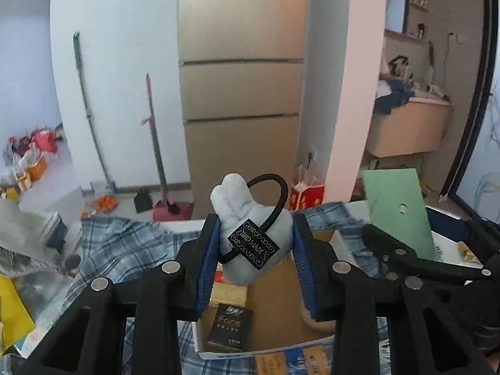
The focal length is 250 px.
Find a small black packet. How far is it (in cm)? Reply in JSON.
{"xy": [230, 326], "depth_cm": 25.6}
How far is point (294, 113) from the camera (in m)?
1.093
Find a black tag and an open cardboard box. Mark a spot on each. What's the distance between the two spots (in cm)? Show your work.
Black tag: pixel (254, 243), depth ≈ 10.1 cm
Open cardboard box: pixel (275, 310), depth ≈ 30.1 cm
Difference in the image plane ≈ 18.4 cm
Depth difference = 30.1 - 10.1 = 20.0 cm
Straight-line distance = √(difference in the image plane² + depth difference²) = √(18.4² + 20.0²) = 27.2 cm
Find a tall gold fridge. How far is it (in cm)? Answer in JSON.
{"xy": [242, 47], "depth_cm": 90.5}
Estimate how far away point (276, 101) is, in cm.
104.6
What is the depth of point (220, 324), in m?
0.258
